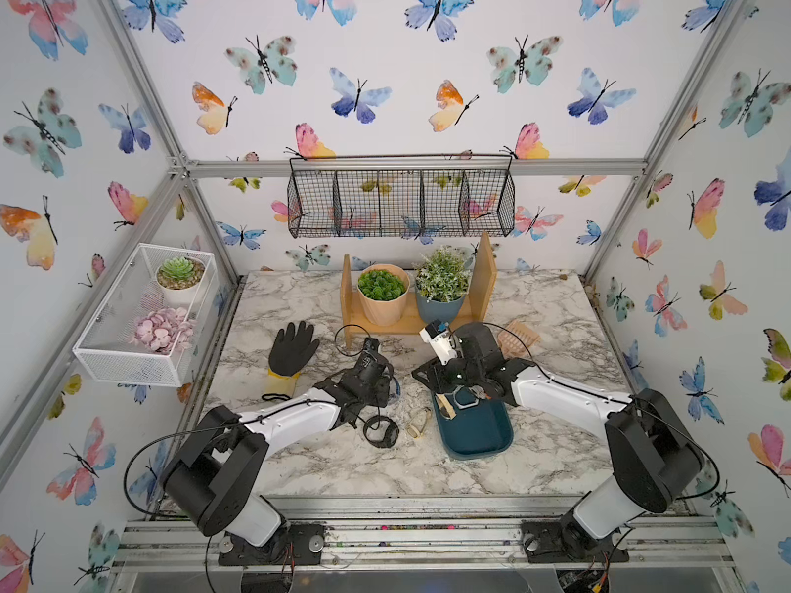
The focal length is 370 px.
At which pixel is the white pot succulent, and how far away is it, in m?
(178, 279), 0.728 m
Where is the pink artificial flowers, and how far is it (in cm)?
(166, 329), 63.9 cm
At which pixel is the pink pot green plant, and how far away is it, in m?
(383, 289), 0.930 m
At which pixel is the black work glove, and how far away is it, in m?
(291, 346), 1.036 m
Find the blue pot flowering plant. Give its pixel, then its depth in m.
(442, 278), 0.902 m
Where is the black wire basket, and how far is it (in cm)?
(476, 196), 99.6 cm
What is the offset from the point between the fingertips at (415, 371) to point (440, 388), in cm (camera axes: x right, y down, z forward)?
4.7, 1.9, -9.9
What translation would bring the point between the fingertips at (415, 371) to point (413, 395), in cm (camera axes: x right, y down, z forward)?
0.2, 7.7, 10.1
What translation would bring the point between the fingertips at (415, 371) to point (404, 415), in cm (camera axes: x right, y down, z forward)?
-2.4, 11.8, 6.2
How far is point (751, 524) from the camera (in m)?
0.699
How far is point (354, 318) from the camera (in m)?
1.025
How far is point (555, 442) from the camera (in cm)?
88.8
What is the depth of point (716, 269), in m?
0.769
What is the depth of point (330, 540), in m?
0.763
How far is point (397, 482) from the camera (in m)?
0.835
